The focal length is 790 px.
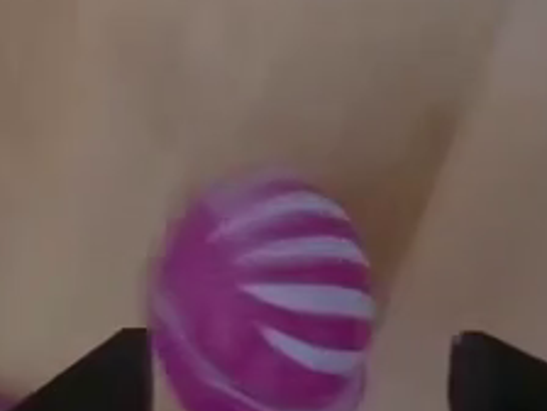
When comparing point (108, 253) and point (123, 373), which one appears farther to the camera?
point (108, 253)

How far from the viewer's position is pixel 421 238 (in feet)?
0.613

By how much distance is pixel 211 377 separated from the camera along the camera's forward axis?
159 mm

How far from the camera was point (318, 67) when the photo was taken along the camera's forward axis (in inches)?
7.33

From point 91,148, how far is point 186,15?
4.0 centimetres

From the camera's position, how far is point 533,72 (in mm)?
179

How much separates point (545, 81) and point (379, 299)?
62mm

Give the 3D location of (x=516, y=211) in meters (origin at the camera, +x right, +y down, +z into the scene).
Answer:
(0.055, 0.002, 0.183)

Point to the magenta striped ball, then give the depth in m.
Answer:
(269,309), 0.153 m

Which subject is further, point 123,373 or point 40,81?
point 40,81

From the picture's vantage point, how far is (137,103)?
0.195 meters

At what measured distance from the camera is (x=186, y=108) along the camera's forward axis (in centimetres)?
19.3

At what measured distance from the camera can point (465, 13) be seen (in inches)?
7.08

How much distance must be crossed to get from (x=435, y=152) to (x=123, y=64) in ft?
0.256

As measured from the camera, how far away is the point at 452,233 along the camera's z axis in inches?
7.30

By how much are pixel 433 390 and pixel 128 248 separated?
83mm

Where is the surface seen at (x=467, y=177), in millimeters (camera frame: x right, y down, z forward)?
(44, -6, 183)

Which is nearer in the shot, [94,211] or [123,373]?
[123,373]
